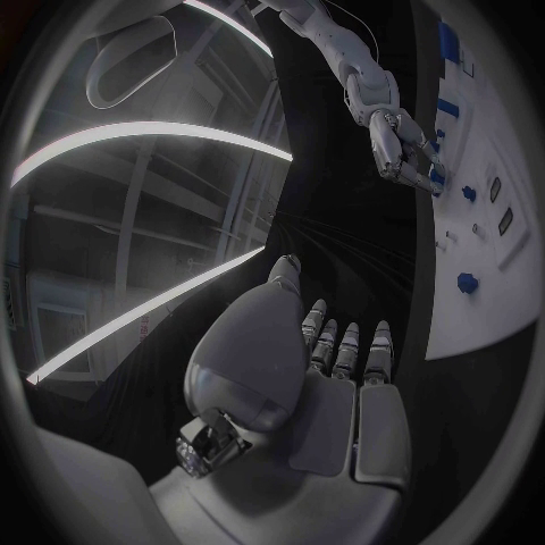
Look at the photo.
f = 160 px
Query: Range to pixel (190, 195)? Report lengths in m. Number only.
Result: 1.70
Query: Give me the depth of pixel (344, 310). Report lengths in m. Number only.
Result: 0.77
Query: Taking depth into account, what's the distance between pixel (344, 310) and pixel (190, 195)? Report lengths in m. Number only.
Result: 1.96
